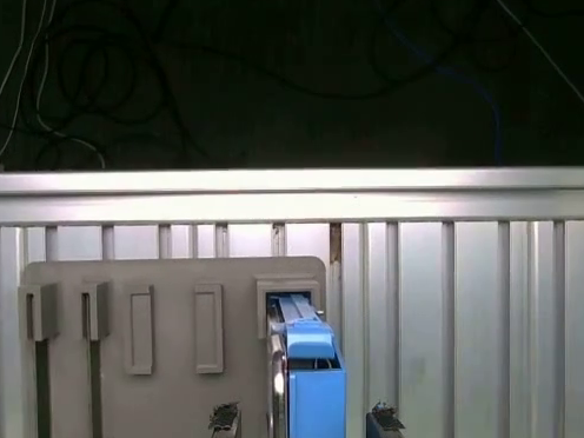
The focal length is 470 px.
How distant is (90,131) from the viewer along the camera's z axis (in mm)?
1130

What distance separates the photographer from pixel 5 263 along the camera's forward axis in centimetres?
30.9

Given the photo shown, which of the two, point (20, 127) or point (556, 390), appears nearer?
point (556, 390)

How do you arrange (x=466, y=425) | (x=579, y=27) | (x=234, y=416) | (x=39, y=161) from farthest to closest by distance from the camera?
(x=579, y=27) → (x=39, y=161) → (x=466, y=425) → (x=234, y=416)

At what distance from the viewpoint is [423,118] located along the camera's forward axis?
118.1 cm

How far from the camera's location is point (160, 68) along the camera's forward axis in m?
1.140

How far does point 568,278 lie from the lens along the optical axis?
13.25 inches

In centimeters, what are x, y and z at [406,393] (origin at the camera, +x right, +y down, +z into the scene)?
(8.1, 12.3, 32.6)

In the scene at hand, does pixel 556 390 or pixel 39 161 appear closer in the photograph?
pixel 556 390

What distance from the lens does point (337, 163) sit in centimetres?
116.3

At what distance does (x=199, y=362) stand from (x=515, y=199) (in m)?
0.245

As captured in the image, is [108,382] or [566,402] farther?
[566,402]

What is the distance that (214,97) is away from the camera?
114.5cm

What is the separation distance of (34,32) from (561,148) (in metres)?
1.346

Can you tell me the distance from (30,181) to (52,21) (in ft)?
3.381

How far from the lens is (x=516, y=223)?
0.336 meters

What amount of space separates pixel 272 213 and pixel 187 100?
2.950ft

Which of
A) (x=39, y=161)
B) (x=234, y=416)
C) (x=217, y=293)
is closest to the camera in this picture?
(x=234, y=416)

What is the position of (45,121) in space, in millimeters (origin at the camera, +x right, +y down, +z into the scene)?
(-612, -241, 1127)

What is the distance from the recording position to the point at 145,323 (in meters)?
0.300

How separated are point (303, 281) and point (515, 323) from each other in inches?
6.25

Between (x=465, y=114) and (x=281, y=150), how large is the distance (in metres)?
0.465

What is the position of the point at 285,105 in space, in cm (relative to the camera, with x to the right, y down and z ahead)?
(-1.7, -27.8, 115.6)
